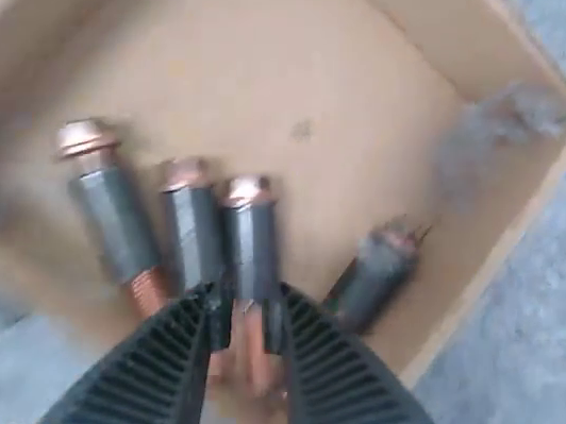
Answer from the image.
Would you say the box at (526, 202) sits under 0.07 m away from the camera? No
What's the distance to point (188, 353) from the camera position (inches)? I'd estimate 3.8 in.
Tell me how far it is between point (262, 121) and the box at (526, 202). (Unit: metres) My estimate is 0.090 m.
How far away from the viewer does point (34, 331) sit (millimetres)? Maybe 149 mm.
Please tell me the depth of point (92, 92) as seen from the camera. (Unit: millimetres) 152 mm, roughly.
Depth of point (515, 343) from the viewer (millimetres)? Maybe 193 mm.
